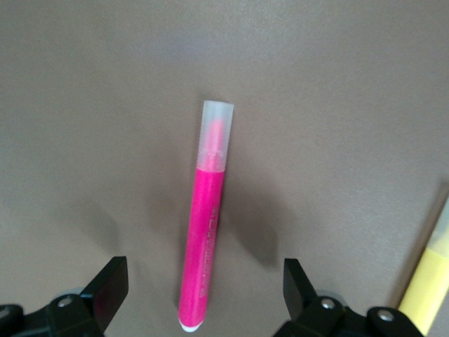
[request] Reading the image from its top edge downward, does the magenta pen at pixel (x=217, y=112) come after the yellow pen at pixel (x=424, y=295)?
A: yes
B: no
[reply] B
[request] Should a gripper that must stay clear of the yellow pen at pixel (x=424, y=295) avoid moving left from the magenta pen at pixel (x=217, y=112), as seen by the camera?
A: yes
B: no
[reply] B
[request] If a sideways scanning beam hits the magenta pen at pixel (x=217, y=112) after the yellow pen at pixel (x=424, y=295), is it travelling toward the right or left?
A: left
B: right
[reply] A
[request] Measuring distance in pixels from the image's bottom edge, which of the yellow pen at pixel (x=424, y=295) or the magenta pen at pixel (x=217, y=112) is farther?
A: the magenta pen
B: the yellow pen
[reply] A
